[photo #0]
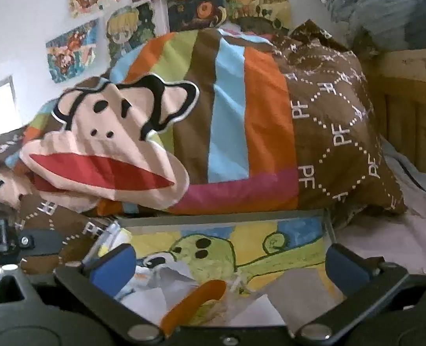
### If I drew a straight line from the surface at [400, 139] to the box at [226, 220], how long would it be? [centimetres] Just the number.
58.7

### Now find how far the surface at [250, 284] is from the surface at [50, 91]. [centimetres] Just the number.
172.2

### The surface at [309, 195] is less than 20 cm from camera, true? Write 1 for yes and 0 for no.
0

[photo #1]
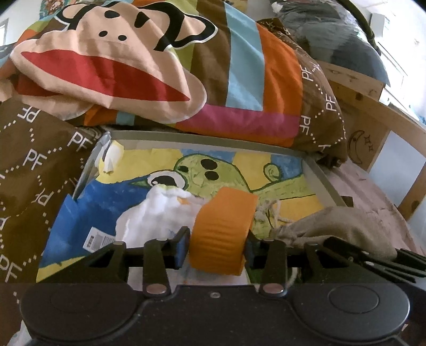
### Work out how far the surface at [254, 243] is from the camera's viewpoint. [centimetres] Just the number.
10.2

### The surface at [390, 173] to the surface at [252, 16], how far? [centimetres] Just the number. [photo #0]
106.2

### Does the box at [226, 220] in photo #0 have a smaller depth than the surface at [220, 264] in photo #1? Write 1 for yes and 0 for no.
0

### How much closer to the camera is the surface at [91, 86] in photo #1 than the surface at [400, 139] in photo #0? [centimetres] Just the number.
49.0

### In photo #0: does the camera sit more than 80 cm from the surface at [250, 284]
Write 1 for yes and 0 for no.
0

